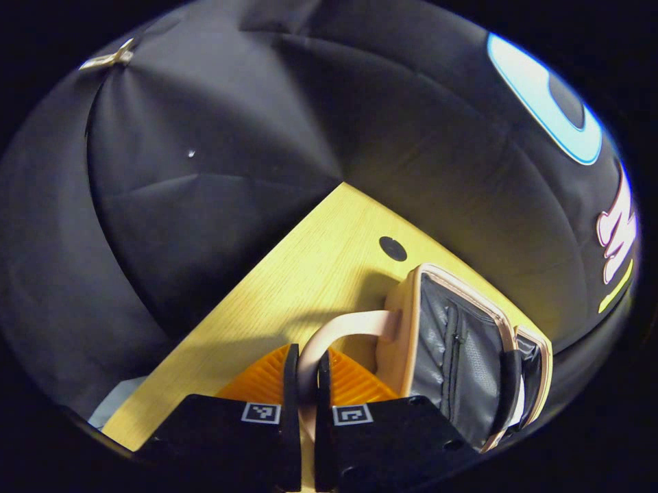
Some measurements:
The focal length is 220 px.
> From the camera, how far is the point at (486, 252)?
37.8 cm
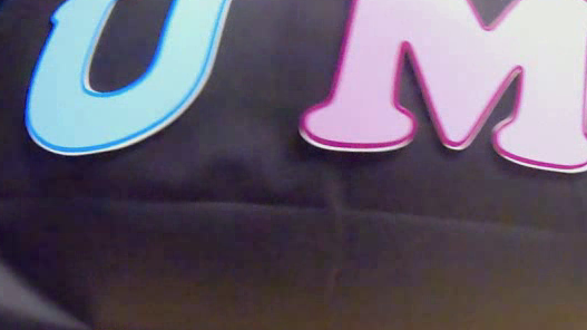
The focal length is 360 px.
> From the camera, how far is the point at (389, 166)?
38.3 cm
